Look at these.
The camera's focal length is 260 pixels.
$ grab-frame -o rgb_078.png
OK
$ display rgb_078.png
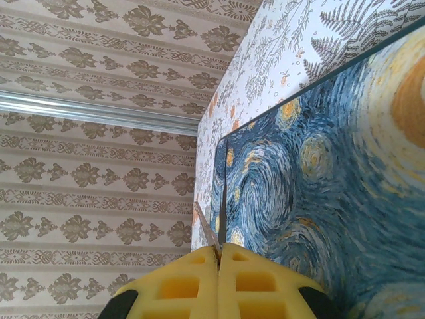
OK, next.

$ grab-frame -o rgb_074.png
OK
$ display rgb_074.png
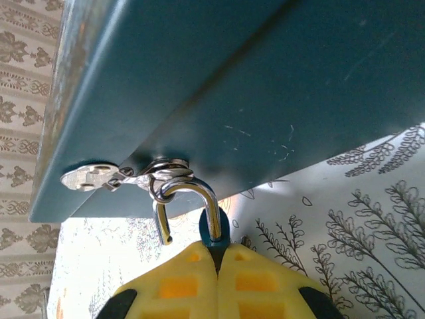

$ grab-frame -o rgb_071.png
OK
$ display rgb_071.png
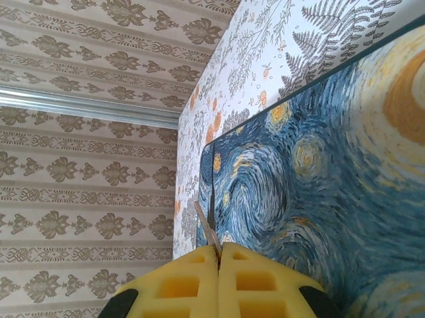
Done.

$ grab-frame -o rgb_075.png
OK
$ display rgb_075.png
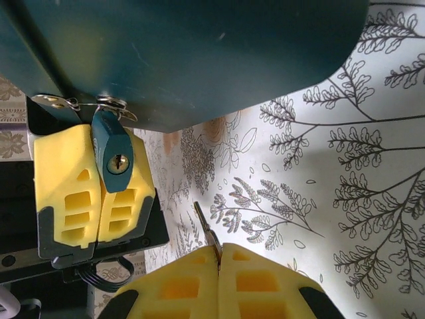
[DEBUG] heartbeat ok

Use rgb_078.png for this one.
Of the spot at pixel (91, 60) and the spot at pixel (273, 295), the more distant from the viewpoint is the spot at pixel (91, 60).
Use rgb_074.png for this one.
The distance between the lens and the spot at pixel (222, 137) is sixty-nine millimetres.
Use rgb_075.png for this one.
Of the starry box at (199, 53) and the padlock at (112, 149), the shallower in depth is the starry box.
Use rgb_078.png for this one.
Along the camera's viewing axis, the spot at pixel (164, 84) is six hundred thirty-two millimetres out.
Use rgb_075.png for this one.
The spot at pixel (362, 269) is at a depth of seventy-nine millimetres.
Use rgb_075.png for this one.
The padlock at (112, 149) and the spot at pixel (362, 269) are ninety-one millimetres apart.
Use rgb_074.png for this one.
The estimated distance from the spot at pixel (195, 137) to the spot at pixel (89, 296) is three hundred ten millimetres.
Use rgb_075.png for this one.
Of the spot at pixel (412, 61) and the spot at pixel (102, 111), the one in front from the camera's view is the spot at pixel (412, 61).
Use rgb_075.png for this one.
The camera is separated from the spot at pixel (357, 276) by eighty-one millimetres.
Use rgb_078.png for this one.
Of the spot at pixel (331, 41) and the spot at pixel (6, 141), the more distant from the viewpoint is the spot at pixel (6, 141).
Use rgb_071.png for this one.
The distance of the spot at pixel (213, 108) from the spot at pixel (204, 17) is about one hundred sixty millimetres.
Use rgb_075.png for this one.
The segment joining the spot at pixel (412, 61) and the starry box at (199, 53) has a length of fifty-two millimetres.
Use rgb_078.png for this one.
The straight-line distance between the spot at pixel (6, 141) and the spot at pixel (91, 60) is three hundred fifty-six millimetres.
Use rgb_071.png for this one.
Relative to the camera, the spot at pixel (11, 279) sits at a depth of five hundred ninety-three millimetres.
